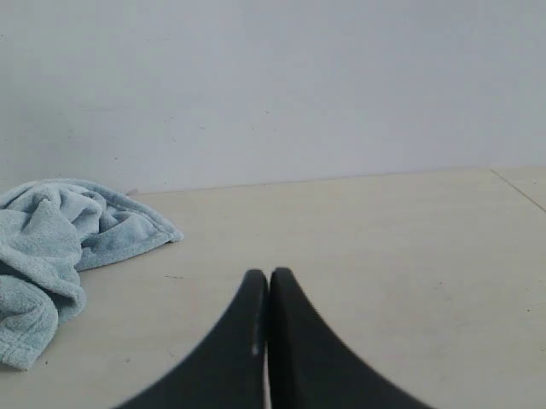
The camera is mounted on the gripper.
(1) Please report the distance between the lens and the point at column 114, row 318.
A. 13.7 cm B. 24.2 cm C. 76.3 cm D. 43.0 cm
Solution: D.
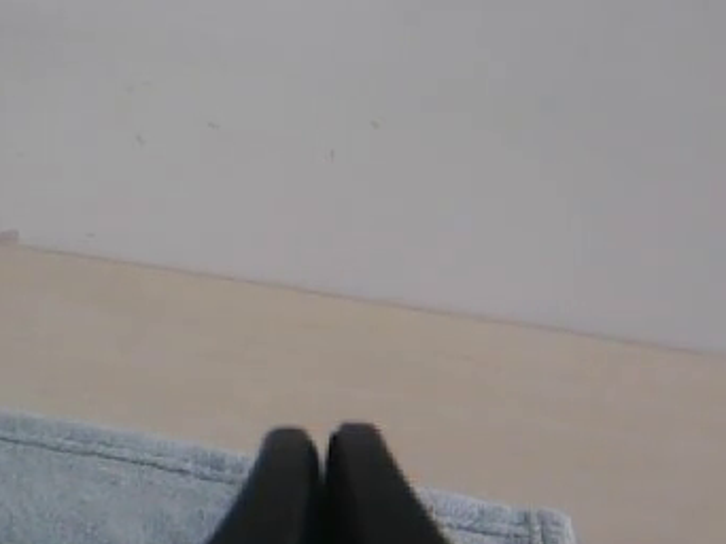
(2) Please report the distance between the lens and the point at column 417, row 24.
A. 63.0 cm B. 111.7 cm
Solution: A.
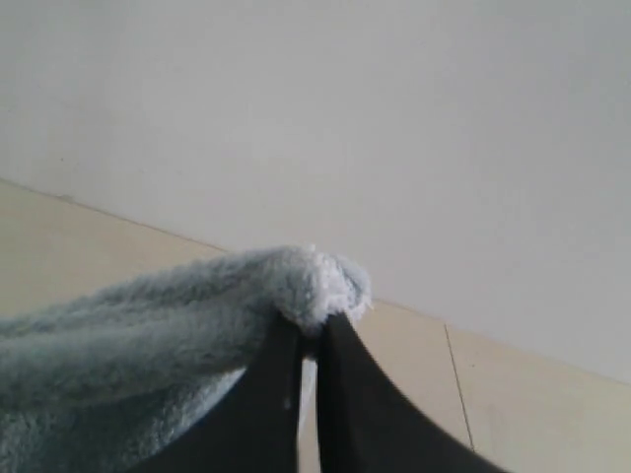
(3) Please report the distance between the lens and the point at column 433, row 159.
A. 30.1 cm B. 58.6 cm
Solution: B.
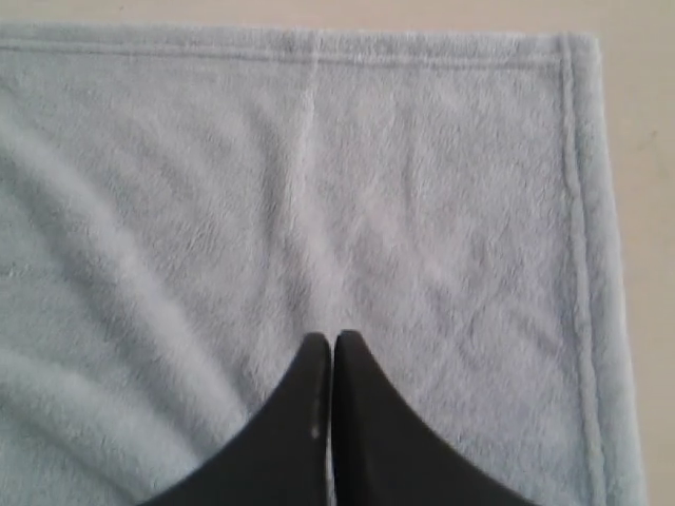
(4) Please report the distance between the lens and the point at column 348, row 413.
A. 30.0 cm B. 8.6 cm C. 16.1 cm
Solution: B.
